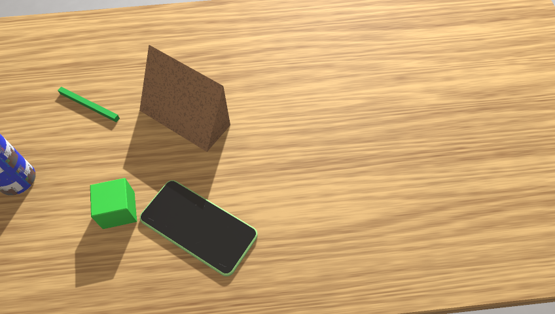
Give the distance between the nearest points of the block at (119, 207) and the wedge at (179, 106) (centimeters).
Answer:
11
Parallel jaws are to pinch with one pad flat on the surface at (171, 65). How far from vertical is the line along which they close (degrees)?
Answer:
59
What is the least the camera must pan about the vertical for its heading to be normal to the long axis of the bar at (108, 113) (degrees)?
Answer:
29
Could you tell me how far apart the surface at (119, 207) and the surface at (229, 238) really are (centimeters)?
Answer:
15
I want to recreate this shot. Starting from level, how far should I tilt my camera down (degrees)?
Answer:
60
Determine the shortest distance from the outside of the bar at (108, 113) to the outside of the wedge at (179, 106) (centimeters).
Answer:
3
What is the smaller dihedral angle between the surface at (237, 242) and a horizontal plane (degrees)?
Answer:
0
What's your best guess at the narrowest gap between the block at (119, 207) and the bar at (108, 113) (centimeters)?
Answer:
13
